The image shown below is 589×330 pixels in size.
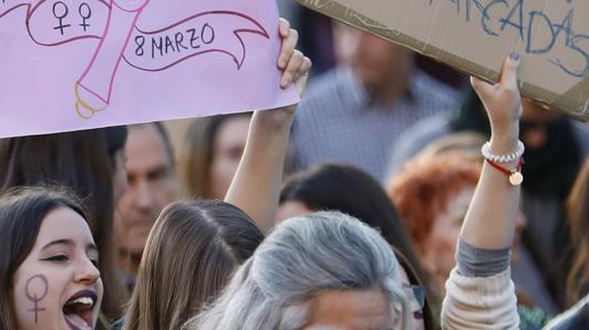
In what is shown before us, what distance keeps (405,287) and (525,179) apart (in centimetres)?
616

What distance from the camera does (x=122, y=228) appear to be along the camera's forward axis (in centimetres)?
1230

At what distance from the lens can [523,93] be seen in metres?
9.09

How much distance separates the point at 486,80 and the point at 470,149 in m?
4.69

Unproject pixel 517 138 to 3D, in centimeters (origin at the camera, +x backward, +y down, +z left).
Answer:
(-897, -6, -51)

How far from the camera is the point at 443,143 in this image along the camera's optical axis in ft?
45.7

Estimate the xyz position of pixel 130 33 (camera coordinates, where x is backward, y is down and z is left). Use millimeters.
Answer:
(-9506, -319, 397)

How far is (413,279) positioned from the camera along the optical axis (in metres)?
9.83

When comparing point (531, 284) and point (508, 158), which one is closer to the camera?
point (508, 158)

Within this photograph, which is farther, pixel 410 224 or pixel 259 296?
pixel 410 224

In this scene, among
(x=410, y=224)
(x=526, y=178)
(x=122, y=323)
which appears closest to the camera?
(x=122, y=323)

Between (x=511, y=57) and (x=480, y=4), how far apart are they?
0.14m

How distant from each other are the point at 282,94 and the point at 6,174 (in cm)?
160

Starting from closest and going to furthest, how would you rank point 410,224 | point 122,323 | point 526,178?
point 122,323, point 410,224, point 526,178

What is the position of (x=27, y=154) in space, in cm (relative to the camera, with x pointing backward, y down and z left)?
(-1098, -3, 75)

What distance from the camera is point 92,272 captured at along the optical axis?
9360 millimetres

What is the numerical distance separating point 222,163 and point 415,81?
406cm

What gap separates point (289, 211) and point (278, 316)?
138 inches

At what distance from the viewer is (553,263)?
13.7 meters

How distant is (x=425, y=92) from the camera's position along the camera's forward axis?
1793 cm

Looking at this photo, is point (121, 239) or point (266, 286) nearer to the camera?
point (266, 286)

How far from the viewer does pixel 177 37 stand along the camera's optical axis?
953 centimetres

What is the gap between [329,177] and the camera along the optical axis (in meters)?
11.3
